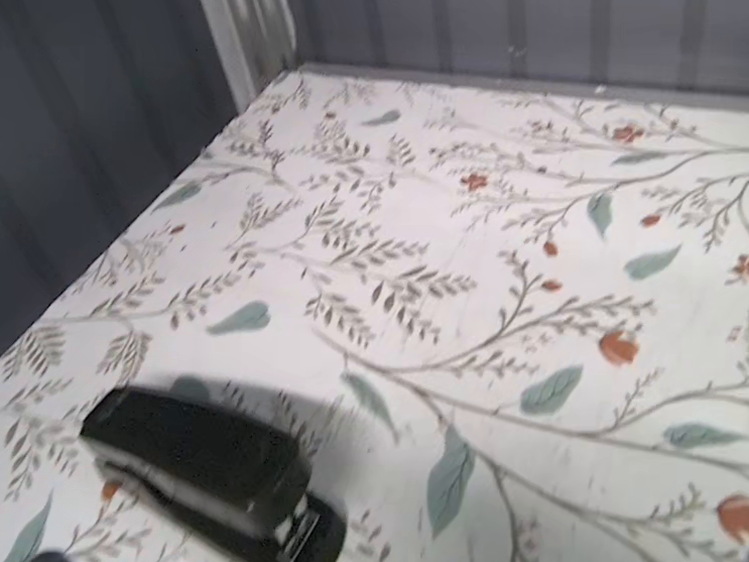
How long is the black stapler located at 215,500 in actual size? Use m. approx. 0.105 m
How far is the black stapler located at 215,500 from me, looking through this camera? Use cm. approx. 21.0 cm
